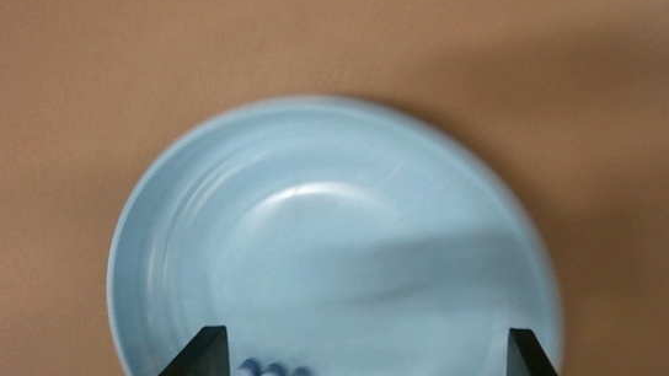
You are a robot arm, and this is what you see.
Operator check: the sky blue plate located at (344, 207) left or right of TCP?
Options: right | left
left
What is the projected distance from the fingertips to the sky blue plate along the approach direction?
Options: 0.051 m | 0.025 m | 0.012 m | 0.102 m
0.051 m
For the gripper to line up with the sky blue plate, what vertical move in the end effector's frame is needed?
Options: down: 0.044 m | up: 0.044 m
up: 0.044 m
